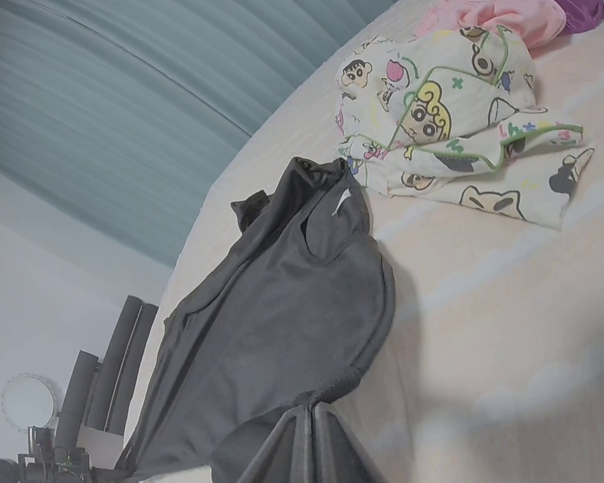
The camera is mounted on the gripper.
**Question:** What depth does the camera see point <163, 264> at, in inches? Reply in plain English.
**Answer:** From where the picture was taken, point <163, 264> is about 97.6 in away.

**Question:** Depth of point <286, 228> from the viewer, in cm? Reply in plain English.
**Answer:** Relative to the camera, point <286, 228> sits at a depth of 33.1 cm.

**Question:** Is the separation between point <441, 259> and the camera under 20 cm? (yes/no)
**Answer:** yes

